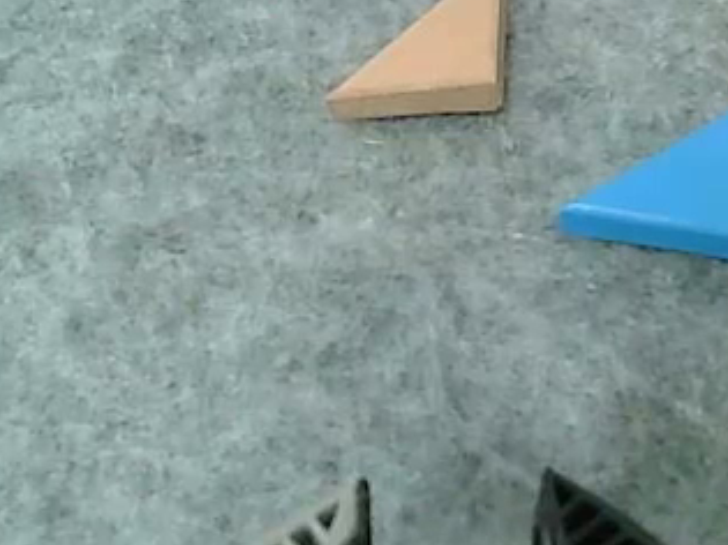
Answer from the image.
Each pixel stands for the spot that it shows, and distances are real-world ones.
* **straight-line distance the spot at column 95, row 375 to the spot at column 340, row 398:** 46 mm
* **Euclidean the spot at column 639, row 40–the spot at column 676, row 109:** 19 mm
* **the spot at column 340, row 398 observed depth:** 185 mm
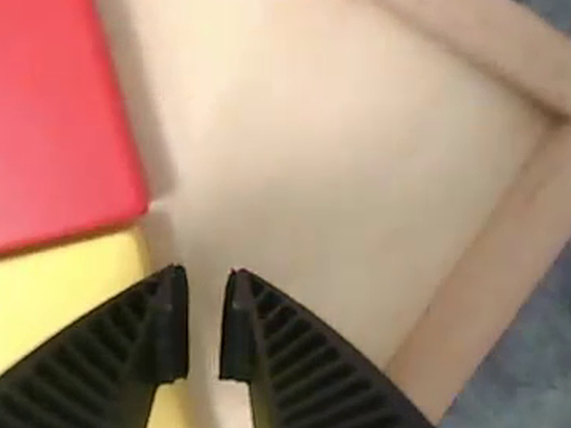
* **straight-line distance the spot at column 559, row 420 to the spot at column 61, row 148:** 105 mm
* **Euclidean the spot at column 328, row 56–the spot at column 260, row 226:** 32 mm
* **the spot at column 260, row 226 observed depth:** 127 mm
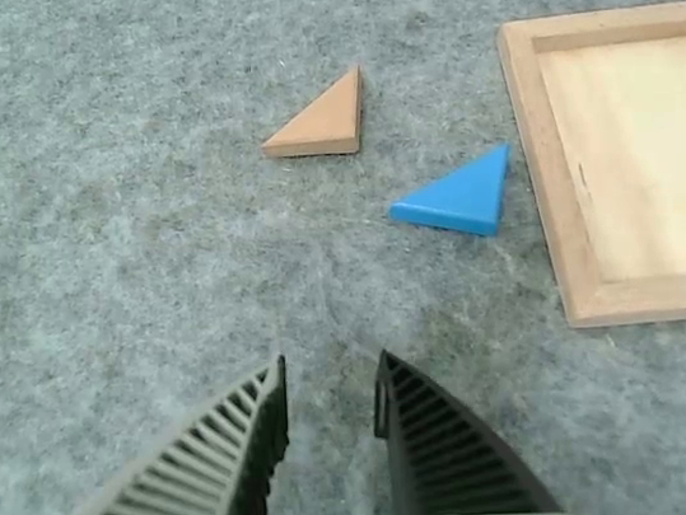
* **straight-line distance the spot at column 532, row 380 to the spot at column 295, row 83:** 143 mm
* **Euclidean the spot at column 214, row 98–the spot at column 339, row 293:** 100 mm
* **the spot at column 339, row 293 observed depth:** 186 mm
